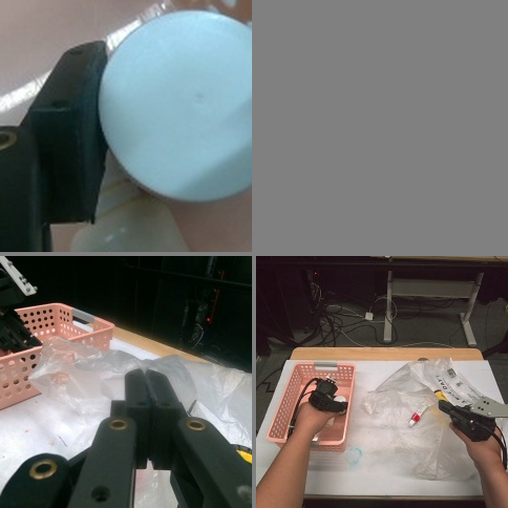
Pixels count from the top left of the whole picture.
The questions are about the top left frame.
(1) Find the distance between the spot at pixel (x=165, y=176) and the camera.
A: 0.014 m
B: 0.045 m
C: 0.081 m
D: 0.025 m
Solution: C
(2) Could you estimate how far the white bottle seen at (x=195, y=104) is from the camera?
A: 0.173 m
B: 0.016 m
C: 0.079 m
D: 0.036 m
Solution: C
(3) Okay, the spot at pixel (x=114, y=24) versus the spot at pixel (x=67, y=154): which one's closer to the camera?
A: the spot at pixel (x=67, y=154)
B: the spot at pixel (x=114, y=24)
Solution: A
